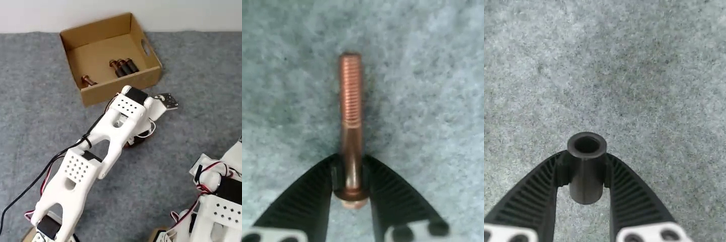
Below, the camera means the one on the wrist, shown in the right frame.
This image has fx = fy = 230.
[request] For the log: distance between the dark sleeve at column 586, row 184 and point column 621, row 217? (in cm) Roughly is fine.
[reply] About 4 centimetres.
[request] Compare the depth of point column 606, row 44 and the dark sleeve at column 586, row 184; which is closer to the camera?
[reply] The dark sleeve at column 586, row 184.
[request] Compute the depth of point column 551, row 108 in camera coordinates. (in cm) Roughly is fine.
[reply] About 20 centimetres.
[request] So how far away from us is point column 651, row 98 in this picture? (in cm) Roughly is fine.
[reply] About 19 centimetres.
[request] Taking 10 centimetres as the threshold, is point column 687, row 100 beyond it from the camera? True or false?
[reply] True.
